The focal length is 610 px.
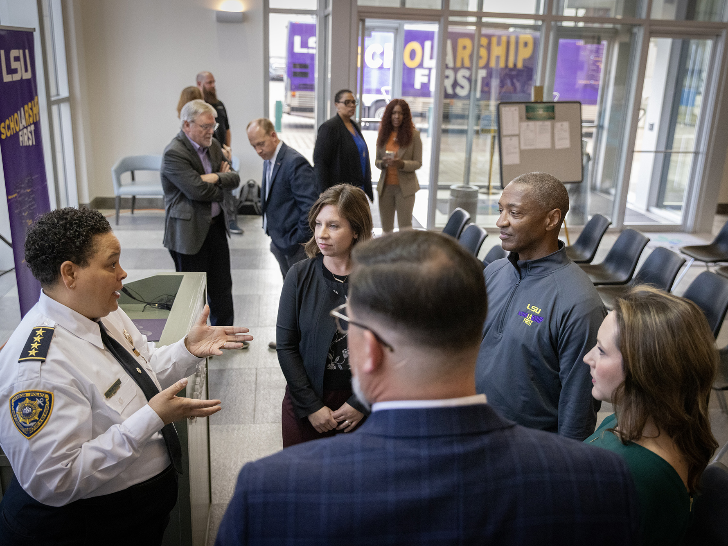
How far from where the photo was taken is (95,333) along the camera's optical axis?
1766 millimetres

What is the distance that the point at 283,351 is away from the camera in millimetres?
2458

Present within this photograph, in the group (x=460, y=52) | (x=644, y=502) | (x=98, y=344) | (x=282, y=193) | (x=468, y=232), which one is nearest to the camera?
(x=644, y=502)

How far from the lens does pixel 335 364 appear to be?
7.86ft

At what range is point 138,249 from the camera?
7237 millimetres

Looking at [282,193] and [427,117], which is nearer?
[282,193]

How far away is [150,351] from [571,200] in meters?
7.46

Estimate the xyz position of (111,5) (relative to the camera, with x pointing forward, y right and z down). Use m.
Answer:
(8.50, -3.49, -3.71)

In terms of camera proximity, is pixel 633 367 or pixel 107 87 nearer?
pixel 633 367

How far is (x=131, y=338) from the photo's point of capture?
6.80 feet

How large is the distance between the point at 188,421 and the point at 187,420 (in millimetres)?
36

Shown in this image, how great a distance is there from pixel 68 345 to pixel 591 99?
811 centimetres

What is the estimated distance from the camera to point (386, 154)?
6.77 meters

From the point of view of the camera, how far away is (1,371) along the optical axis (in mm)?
1587

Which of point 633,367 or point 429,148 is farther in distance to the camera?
point 429,148

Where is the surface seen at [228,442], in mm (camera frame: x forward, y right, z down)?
(3584, -792, 989)

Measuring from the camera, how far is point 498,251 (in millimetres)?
4396

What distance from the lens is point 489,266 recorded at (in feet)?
8.72

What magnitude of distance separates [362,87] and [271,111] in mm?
2354

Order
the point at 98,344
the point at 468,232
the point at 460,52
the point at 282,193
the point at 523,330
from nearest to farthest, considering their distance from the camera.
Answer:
the point at 98,344, the point at 523,330, the point at 282,193, the point at 468,232, the point at 460,52

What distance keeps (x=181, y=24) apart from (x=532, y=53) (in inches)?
192

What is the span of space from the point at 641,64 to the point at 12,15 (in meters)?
7.70

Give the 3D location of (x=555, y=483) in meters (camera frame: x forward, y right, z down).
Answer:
(0.91, 0.28, 0.31)
